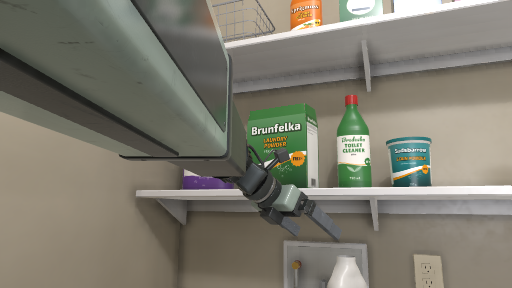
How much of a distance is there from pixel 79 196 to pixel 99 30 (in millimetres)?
899

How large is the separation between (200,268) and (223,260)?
0.311 ft

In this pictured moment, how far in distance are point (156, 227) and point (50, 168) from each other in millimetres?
438

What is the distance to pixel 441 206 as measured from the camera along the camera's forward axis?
38.19 inches

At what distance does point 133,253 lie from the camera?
3.425 ft

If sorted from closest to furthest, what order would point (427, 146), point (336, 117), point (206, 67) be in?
point (206, 67) < point (427, 146) < point (336, 117)

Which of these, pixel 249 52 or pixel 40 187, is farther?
pixel 249 52

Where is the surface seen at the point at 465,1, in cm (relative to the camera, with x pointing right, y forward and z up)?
(48.4, 80.0, 33.0)

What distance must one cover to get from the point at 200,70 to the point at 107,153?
876mm

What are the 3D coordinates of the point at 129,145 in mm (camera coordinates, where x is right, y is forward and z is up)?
(-83, 227, -1)

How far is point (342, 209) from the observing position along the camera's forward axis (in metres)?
1.065

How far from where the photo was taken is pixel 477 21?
857 mm

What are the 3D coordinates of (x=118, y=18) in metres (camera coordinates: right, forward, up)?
(-0.037, 0.093, 0.034)

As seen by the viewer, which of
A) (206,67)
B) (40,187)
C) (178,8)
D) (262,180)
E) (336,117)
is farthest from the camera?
(336,117)

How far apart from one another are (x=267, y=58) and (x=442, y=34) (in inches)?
19.19

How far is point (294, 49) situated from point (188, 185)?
1.719ft

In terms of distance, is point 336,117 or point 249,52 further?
point 336,117

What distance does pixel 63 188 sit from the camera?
2.734 feet

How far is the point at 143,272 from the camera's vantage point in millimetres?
1081

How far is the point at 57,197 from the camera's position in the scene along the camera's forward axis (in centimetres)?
81.7

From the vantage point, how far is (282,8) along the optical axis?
4.237 ft

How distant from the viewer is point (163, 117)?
16.9 centimetres

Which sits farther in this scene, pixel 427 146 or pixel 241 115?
pixel 241 115
